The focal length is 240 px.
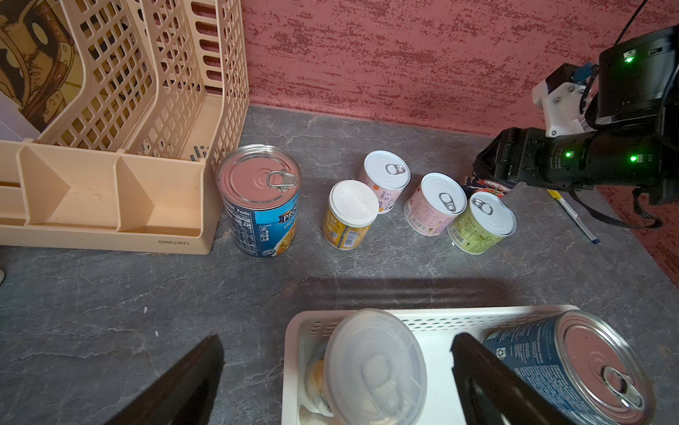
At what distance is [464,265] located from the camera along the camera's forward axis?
0.379 m

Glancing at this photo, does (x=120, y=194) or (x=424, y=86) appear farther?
(x=424, y=86)

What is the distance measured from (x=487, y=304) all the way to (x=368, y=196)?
0.768ft

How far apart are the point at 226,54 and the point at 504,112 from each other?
626 mm

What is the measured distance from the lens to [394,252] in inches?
14.38

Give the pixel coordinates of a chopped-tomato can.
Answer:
(492, 186)

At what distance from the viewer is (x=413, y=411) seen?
14.0cm

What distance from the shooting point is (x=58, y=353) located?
22.8 centimetres

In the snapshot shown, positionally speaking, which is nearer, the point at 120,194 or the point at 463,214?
the point at 120,194

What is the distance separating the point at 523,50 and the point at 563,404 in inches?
22.05

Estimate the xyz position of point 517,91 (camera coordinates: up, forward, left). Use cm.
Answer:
(25.7, 54.8, -41.6)

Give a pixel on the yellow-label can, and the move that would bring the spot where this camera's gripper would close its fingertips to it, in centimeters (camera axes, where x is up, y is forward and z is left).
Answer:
(378, 372), offset (-4.2, 5.1, -2.6)

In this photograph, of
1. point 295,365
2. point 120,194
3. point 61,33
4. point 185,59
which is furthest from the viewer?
point 185,59

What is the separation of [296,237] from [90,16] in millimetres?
360

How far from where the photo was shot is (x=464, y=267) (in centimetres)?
37.7

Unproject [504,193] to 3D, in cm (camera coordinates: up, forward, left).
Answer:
(2.9, 41.2, -29.0)

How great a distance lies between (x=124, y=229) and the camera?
0.864ft

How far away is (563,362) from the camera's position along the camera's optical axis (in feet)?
0.684

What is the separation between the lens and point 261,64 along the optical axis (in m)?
0.459
